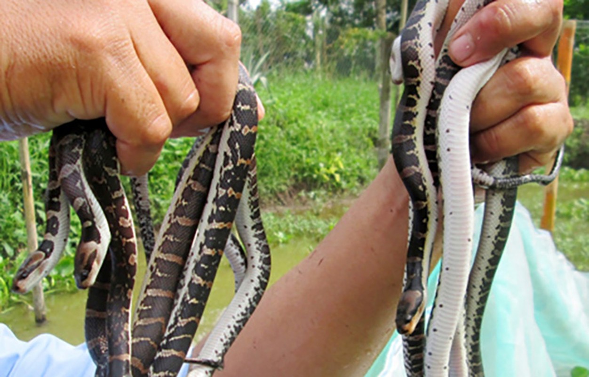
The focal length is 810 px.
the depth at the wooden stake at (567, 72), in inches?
114 in
